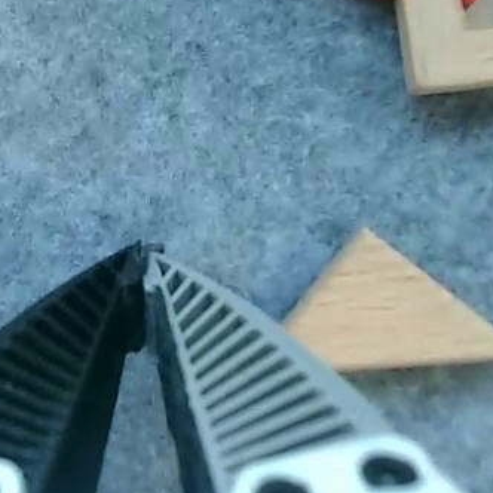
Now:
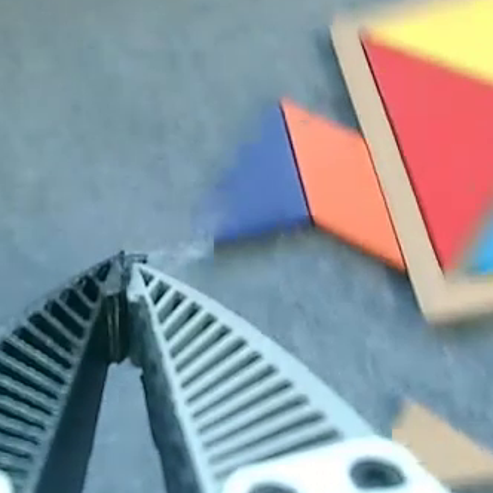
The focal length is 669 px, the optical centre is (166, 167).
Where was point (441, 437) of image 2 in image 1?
[407, 285]
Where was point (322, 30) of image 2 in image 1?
out of view
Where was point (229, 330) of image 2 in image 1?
on the gripper
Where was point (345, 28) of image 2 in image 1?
out of view
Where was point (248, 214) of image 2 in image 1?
out of view
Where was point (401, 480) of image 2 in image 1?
on the gripper
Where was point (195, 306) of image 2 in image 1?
on the gripper
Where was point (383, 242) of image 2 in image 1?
out of view
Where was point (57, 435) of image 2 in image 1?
on the gripper
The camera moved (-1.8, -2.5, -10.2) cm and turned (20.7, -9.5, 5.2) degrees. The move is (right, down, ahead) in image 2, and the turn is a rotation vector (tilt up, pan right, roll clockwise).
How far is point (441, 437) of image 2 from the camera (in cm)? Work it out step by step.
In image 1: (407, 285)
Lens distortion: small
Corrected for the turn = (407, 285) rotated by (-20.7, 9.5, -5.2) degrees = (615, 553)
Disparity in x = 615 − 441 = 174 px
Pixels from centre = 615 − 166 = 449 px
Depth = (focal length × move right − pixels from centre × move ahead) ÷ disparity = (669 × (-1.8) − 449 × (-10.2)) ÷ 174 = (-1204.2 − (-4579.8)) ÷ 174 = 3375.6 ÷ 174 = 19.4 cm
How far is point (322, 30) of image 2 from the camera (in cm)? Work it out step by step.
In image 1: out of view, so can't triangulate
Estimated depth ≈ 26.9 cm
